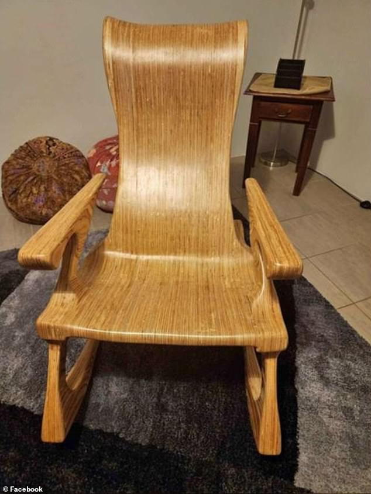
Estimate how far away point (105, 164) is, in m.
1.631
